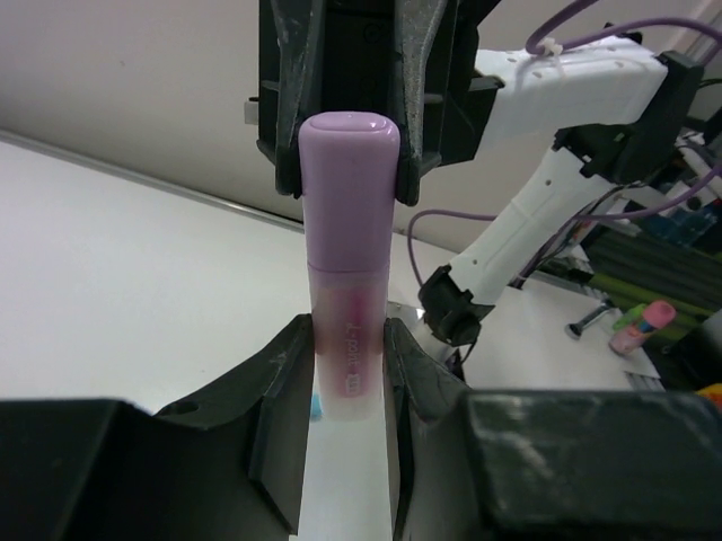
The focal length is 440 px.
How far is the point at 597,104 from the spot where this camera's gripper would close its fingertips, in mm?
326

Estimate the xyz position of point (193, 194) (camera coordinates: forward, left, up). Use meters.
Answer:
(0.733, 0.285, 0.137)

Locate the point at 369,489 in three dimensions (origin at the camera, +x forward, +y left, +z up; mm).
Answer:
(485, -6, -236)

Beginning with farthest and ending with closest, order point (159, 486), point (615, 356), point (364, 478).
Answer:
1. point (615, 356)
2. point (364, 478)
3. point (159, 486)

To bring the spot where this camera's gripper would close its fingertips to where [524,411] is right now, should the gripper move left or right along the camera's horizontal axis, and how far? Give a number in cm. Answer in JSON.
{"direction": "right", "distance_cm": 1.8}

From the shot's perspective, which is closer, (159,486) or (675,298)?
(159,486)

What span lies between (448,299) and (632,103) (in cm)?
27.5

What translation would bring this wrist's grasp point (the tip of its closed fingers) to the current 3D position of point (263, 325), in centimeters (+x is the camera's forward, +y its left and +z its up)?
(44.1, 12.9, -4.9)

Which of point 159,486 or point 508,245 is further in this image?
point 508,245

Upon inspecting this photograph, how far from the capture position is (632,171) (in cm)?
42.0

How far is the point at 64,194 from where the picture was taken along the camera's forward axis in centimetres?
61.8

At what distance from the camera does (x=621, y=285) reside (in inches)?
106.69

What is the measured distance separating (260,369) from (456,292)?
46.4 cm

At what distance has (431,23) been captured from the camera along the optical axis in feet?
0.402

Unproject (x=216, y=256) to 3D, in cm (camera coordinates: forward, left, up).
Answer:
(64.9, 21.8, 2.9)

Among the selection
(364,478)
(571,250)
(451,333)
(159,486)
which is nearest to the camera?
(159,486)

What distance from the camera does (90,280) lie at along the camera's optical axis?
0.535 meters

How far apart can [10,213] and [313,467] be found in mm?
497

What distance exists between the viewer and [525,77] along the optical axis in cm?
30.6

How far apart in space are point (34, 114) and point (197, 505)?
0.841 m

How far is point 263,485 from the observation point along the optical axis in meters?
0.073

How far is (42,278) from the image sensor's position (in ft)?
1.670

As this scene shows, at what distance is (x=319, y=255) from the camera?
0.118m

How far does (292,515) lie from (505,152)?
2.525 feet

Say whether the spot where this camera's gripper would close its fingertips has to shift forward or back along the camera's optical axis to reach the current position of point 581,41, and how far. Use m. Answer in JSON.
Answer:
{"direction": "forward", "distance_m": 0.195}

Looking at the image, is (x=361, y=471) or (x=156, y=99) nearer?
(x=361, y=471)

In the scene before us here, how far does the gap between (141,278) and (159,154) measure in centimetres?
27.1
